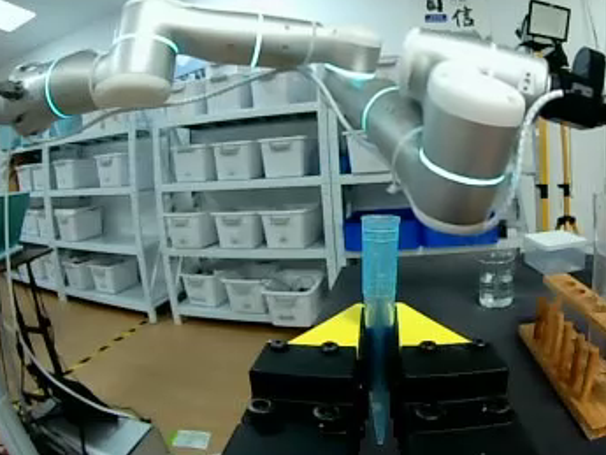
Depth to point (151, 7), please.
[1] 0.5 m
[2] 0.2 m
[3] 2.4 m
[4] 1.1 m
[1]

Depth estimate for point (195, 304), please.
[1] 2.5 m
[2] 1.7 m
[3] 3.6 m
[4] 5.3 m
[1]

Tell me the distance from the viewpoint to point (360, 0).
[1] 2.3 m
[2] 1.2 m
[1]

